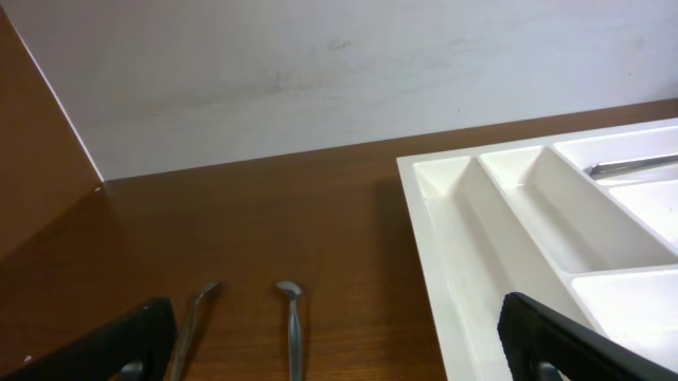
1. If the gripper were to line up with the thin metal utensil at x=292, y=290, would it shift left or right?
left
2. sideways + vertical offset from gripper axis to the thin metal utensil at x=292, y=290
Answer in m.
0.045 m to the left, 0.158 m down
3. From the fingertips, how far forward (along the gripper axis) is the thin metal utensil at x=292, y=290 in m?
approximately 0.183 m
